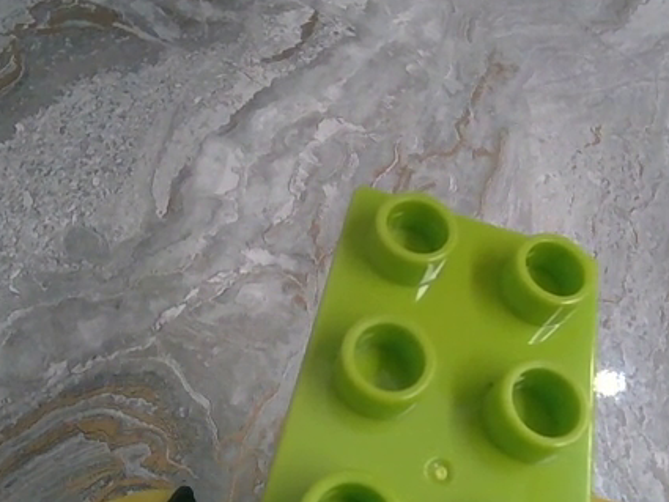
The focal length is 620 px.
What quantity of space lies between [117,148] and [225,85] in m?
0.048

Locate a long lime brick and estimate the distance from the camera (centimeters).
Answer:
(446, 466), 6.5 centimeters

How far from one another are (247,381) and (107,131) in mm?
100

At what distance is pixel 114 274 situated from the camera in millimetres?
181

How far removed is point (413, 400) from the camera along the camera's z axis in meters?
0.066

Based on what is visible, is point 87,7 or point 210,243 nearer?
point 210,243

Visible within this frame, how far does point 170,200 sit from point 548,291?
5.69 inches

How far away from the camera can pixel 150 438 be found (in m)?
0.157

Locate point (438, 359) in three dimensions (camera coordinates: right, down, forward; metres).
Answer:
(0.012, 0.013, 0.072)

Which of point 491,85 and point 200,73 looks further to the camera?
point 491,85

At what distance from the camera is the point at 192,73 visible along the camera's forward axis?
0.757 ft

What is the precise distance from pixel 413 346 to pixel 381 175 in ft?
0.504

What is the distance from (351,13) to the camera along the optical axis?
0.868ft

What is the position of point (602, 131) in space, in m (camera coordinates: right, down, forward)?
(0.109, -0.048, 0.251)

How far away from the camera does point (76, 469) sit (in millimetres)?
150

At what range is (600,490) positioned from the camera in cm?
16.8

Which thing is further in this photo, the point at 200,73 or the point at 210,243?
the point at 200,73

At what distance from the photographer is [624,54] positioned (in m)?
0.282
